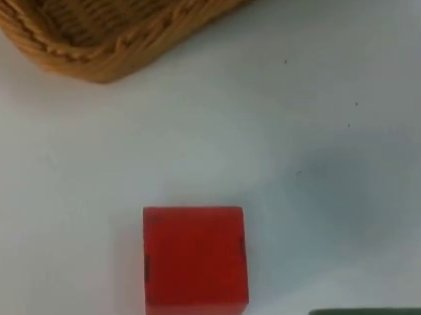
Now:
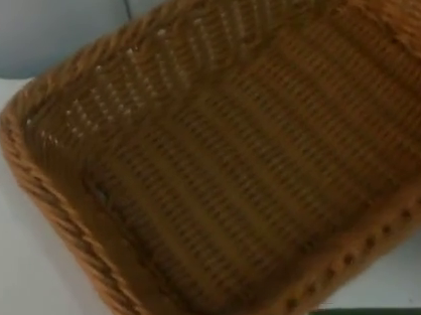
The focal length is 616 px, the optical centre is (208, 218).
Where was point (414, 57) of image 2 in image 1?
out of view
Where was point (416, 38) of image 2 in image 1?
out of view
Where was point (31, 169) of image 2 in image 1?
out of view
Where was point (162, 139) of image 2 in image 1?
out of view
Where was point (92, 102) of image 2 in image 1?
out of view
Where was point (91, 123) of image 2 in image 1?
out of view
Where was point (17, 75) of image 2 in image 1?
out of view
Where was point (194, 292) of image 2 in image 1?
[83, 37]
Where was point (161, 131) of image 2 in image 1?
out of view
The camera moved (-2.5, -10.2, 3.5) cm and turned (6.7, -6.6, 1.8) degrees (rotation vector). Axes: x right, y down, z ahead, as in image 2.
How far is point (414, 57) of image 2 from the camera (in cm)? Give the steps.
Match in image 1: out of view, so can't triangulate
Depth by eye ≈ 40.9 cm
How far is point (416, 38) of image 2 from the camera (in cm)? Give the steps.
Match in image 1: out of view, so can't triangulate
Depth by eye ≈ 40.6 cm
